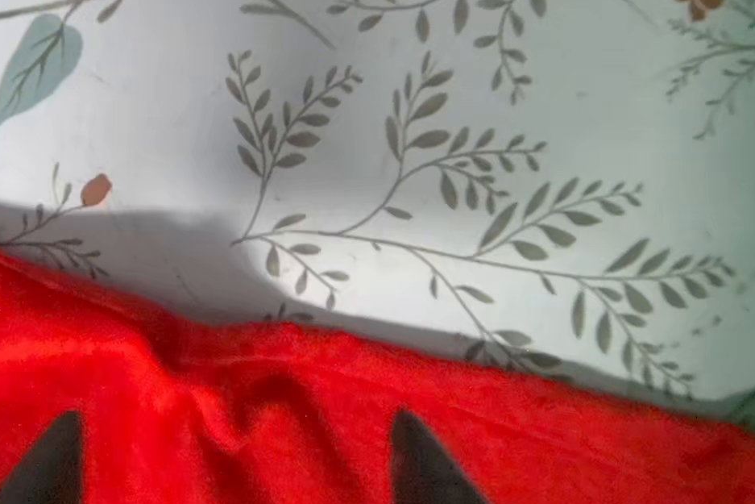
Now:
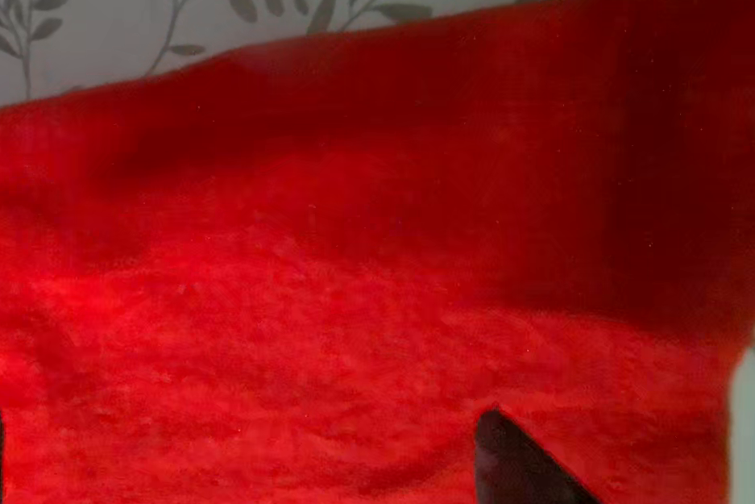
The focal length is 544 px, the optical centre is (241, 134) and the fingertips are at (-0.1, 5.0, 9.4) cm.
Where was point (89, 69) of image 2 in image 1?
[315, 206]
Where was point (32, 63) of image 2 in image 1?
[270, 185]
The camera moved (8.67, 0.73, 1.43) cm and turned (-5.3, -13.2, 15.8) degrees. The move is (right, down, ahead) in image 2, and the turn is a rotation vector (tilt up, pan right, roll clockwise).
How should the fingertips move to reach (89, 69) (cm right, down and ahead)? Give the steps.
Match in image 1: (315, 206)
Lens distortion: small
Corrected for the turn = (315, 206) rotated by (5.3, 13.2, -15.8) degrees = (458, 117)
Disparity in x = 458 - 89 = 369 px
Pixels from centre = 458 - 241 = 217 px
Depth = (focal length × move right - pixels from centre × move ahead) / disparity = (544 × 8.67 - 217 × 1.43) / 369 = (4716.48 - 310.31) / 369 = 4406.17 / 369 = 11.9 cm
Right of the camera = (x - centre x) × depth / focal length = (89 - 241) × 11.9 / 544 = -3.3 cm
Down from the camera = (y - centre y) × depth / focal length = (69 - 134) × 11.9 / 544 = -1.4 cm
Offset = (right, down, depth) - fingertips = (-3.3, -1.4, 11.9) - (-0.1, 5.0, 9.4) = (-3.2, -6.4, 2.5) cm
Between the fingers? no
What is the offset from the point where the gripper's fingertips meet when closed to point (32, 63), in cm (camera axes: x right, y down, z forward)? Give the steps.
Match in image 1: (270, 185)
Lens distortion: small
Corrected for the turn = (270, 185) rotated by (5.3, 13.2, -15.8) degrees = (404, 108)
Disparity in x = 404 - 32 = 372 px
Pixels from centre = 404 - 241 = 163 px
Depth = (focal length × move right - pixels from centre × move ahead) / disparity = (544 × 8.67 - 163 × 1.43) / 372 = (4716.48 - 233.09) / 372 = 4483.39 / 372 = 12.1 cm
Right of the camera = (x - centre x) × depth / focal length = (32 - 241) × 12.1 / 544 = -4.6 cm
Down from the camera = (y - centre y) × depth / focal length = (63 - 134) × 12.1 / 544 = -1.6 cm
Offset = (right, down, depth) - fingertips = (-4.6, -1.6, 12.1) - (-0.1, 5.0, 9.4) = (-4.5, -6.6, 2.7) cm
Between the fingers? no
